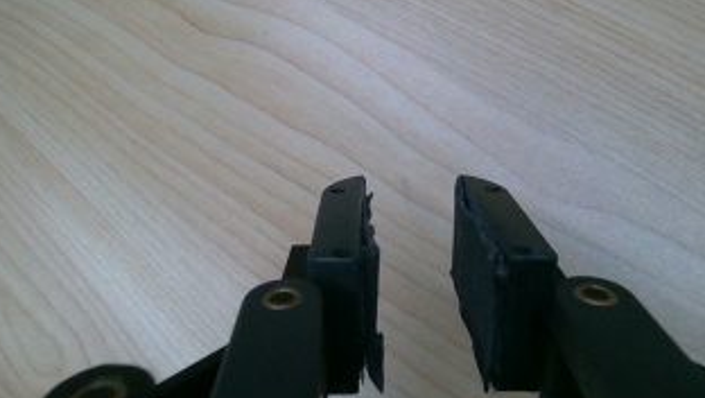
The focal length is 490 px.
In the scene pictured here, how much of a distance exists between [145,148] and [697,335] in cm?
17.2

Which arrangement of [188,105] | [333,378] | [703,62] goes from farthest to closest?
[188,105]
[703,62]
[333,378]

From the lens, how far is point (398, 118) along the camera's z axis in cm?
15.4

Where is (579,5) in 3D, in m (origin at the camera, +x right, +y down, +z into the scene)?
(0.073, -0.062, 0.154)

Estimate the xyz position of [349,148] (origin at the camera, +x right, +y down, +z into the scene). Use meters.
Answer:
(-0.001, -0.016, 0.154)

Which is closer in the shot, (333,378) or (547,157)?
(333,378)

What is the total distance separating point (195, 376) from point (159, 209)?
0.102 m

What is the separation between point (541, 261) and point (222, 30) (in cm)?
14.5

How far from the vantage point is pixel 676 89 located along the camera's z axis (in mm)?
140

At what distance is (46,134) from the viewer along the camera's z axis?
0.177m

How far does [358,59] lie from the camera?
0.162 meters

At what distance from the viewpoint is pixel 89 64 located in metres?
0.183

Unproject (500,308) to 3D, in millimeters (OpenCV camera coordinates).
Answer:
(23, 17, 76)

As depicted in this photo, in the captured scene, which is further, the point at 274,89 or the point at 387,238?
the point at 274,89

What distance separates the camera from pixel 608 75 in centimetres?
14.5

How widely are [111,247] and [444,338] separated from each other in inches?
4.19

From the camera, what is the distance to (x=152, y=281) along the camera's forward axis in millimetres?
153

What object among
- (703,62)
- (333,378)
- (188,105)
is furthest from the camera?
(188,105)

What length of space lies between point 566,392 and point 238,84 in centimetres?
13.7

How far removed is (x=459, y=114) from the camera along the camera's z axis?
15.0cm

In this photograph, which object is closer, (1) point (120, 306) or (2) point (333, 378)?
(2) point (333, 378)

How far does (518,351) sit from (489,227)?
2.0 centimetres

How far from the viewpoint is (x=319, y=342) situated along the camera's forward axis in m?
0.063
